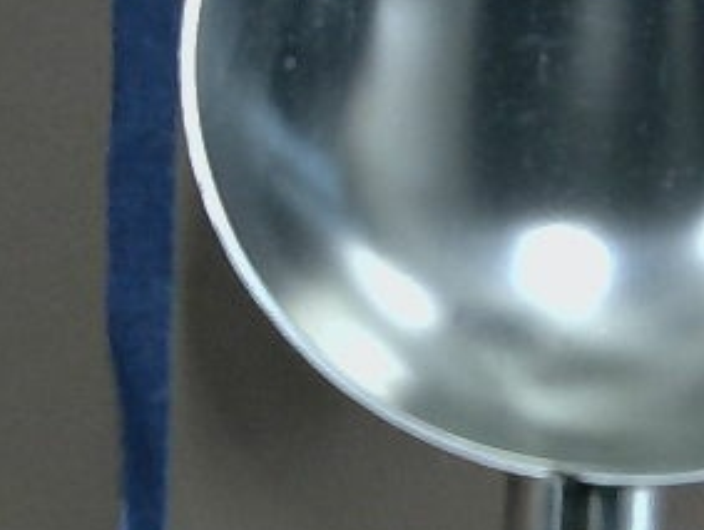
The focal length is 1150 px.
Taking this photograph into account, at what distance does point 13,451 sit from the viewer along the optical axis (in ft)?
0.58

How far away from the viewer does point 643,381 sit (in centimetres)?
14.9

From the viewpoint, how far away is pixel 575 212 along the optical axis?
0.16m

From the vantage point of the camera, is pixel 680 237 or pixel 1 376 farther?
pixel 1 376

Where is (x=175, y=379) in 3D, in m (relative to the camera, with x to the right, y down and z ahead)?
(-0.026, 0.017, 0.176)

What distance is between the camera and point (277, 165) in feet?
0.48

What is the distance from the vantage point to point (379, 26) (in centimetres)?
15.8

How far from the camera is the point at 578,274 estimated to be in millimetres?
154

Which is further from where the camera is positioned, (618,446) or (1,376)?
(1,376)

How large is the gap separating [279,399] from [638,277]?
2.26 inches

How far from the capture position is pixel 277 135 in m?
0.15

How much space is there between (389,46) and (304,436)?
6.0 centimetres

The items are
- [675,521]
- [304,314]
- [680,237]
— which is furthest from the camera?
[675,521]

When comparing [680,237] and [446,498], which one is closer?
[680,237]

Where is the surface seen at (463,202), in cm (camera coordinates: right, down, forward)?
(1.5, -0.8, 15.5)

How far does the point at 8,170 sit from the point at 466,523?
8.6 centimetres

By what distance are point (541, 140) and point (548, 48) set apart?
0.01 m

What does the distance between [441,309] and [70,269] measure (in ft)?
0.20

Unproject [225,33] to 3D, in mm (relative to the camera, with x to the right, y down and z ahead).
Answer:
(-16, -29, 147)

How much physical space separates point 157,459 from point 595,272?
0.236 feet

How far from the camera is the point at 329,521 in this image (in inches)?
6.99

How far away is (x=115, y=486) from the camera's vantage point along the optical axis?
17.8 cm

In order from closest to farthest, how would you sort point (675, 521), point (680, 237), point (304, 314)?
1. point (304, 314)
2. point (680, 237)
3. point (675, 521)
